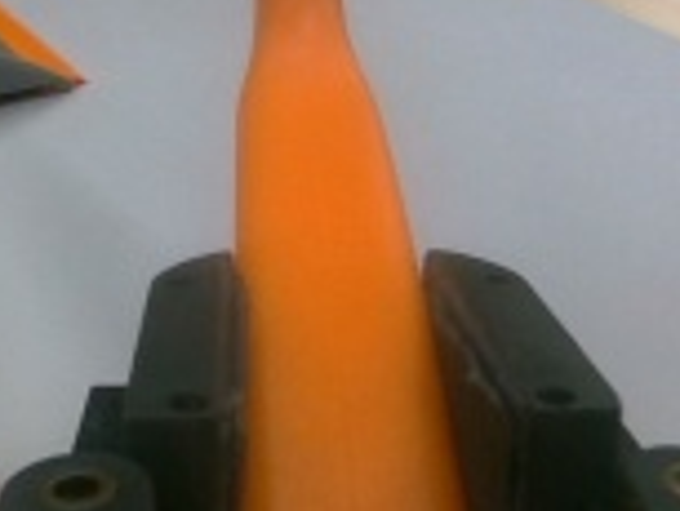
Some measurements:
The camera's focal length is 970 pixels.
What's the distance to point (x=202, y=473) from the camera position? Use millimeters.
74 mm
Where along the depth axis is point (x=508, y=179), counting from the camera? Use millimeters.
282 mm
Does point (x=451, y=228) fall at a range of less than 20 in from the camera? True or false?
True
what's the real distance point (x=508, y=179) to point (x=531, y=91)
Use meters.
0.058 m
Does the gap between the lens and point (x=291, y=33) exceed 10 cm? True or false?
True
